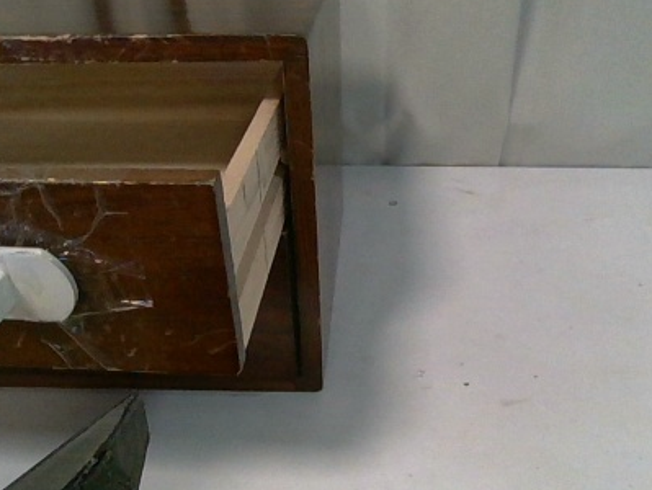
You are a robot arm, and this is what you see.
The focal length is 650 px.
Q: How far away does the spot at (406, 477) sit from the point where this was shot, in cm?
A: Roughly 33.8 centimetres from the viewpoint.
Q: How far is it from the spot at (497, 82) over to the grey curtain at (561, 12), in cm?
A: Approximately 8.1 centimetres.
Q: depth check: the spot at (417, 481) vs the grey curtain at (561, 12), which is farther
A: My answer is the grey curtain at (561, 12).
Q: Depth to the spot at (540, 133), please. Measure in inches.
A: It's roughly 25.2 inches from the lens.
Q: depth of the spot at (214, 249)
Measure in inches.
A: Depth: 8.3 inches.
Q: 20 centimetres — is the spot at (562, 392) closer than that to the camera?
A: no
